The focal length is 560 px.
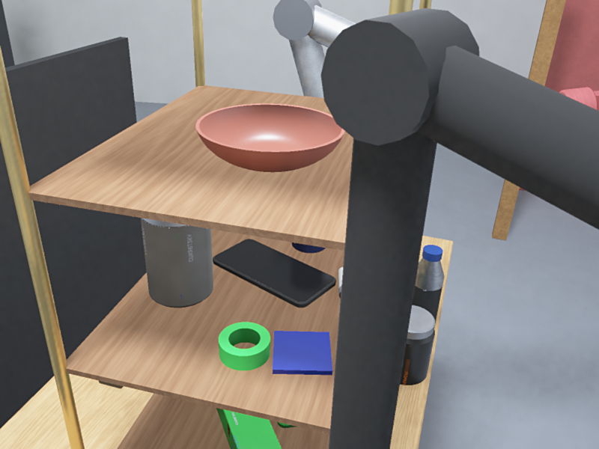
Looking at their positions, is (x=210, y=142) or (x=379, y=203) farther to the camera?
(x=210, y=142)

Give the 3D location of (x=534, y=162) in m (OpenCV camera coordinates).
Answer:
(0.093, -0.025, 0.220)

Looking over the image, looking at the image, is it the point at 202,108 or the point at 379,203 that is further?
the point at 202,108

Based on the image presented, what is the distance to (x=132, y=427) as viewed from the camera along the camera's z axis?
70.7 centimetres

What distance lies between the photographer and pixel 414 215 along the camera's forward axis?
27.8cm

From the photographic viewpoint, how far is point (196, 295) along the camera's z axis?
621 millimetres

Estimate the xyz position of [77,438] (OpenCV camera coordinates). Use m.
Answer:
(-0.230, 0.222, 0.577)

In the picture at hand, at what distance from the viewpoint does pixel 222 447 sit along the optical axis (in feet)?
2.25

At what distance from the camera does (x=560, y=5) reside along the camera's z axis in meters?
2.06

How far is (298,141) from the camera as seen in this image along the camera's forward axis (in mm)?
555

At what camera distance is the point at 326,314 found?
2.048 feet

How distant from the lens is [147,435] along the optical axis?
0.70 m

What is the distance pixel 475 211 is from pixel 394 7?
8.575ft

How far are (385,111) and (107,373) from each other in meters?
0.41

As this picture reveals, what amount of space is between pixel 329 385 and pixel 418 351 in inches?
10.64

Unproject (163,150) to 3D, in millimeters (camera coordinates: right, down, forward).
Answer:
(-132, -72, 539)

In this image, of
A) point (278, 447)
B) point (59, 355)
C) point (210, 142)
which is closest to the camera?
point (210, 142)

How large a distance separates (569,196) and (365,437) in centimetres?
20.5

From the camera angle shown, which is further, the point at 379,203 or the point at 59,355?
the point at 59,355

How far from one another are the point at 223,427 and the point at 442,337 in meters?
1.35

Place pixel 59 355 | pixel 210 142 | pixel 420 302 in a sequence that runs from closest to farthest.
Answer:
1. pixel 210 142
2. pixel 59 355
3. pixel 420 302

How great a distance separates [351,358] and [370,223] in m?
0.09

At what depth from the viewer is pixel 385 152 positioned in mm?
261
